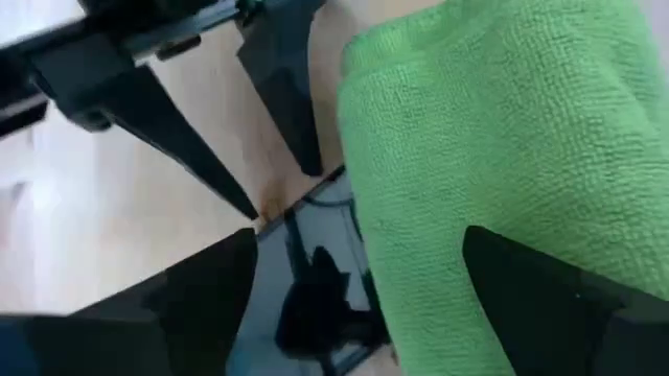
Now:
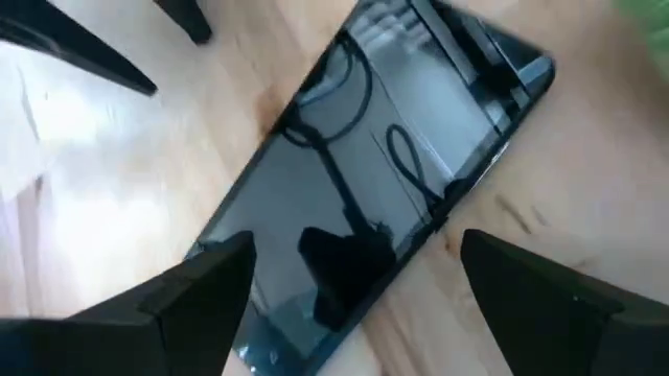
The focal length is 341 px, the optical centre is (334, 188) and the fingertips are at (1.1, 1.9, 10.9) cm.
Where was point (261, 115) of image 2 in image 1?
[265, 201]
